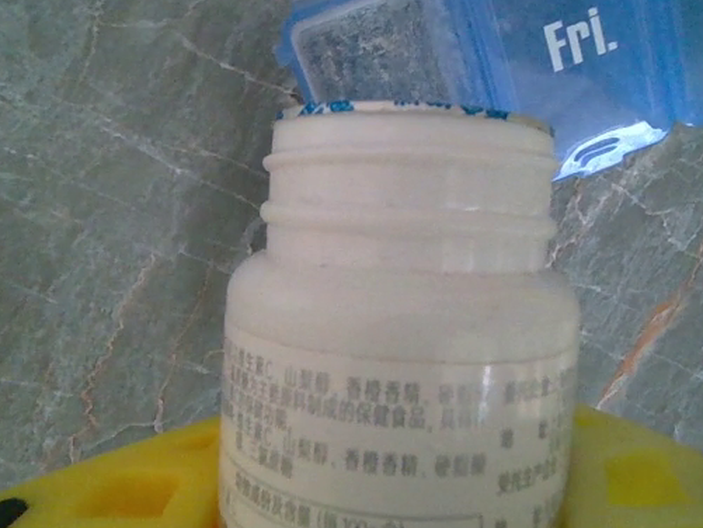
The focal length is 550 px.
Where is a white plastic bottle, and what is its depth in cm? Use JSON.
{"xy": [409, 309], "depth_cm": 5.6}
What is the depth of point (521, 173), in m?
0.061
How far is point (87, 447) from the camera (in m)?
0.120
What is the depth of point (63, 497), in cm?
6.3
